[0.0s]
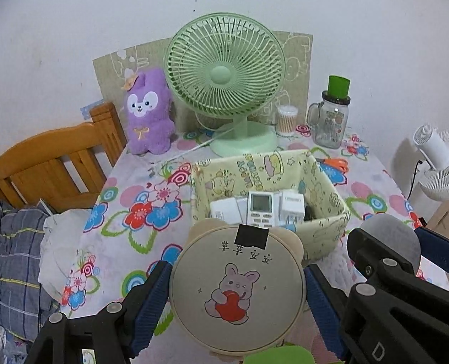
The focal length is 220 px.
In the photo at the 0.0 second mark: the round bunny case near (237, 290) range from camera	10.1 centimetres
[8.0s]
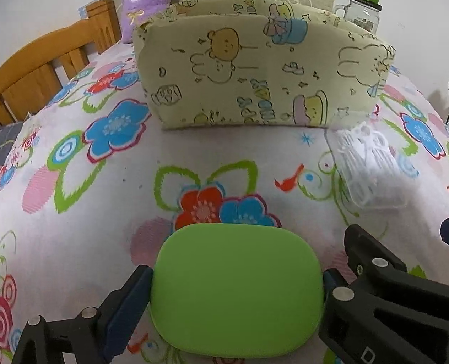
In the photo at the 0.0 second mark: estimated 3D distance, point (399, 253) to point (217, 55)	35.2 centimetres
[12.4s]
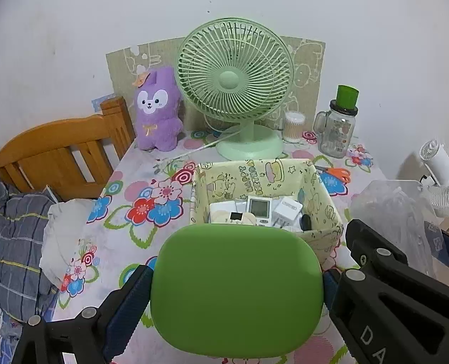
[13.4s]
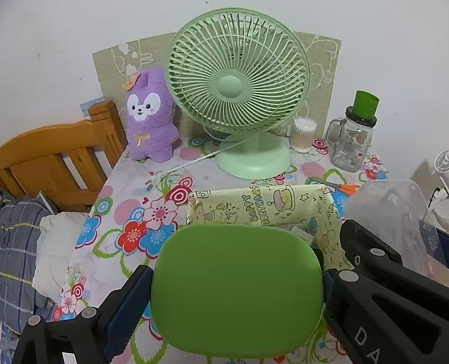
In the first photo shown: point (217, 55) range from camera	31.4 centimetres
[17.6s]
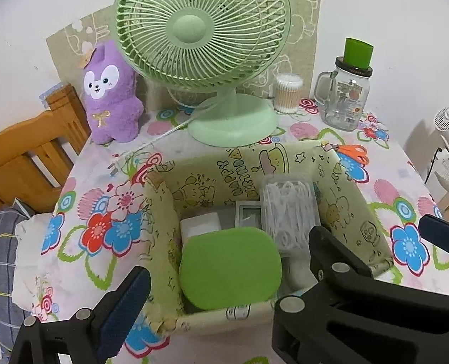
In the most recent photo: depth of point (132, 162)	37.5 centimetres
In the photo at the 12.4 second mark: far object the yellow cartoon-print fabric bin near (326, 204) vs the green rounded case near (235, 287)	the yellow cartoon-print fabric bin
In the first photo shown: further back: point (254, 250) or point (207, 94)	point (207, 94)
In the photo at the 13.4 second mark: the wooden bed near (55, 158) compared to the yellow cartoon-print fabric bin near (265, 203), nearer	the yellow cartoon-print fabric bin
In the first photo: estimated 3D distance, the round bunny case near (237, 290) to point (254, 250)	2.4 centimetres
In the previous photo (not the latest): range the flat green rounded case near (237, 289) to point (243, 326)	1.9 centimetres
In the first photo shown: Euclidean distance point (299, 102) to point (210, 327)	63.0 centimetres
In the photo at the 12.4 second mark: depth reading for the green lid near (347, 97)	41.8 centimetres
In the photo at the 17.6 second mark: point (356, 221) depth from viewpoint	17.2 centimetres
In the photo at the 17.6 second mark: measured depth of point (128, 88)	37.2 centimetres
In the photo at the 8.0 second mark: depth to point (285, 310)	8.9 centimetres
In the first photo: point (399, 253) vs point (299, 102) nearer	point (399, 253)
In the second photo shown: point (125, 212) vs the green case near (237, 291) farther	point (125, 212)
